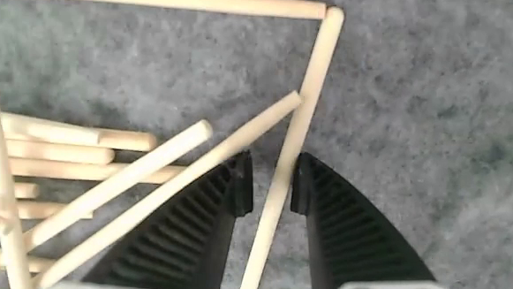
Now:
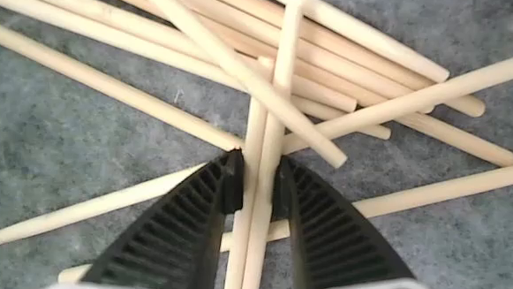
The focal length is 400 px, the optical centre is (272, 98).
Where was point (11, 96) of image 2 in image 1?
out of view
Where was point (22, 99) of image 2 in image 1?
out of view
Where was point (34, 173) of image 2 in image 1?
out of view
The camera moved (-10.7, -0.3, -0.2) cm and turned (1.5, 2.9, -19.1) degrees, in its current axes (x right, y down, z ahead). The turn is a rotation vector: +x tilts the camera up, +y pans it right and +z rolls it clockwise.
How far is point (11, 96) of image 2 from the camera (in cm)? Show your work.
In image 1: out of view, so can't triangulate
Depth by eye ≈ 13.1 cm
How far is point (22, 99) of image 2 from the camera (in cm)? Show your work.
In image 1: out of view, so can't triangulate
Depth by eye ≈ 13.1 cm
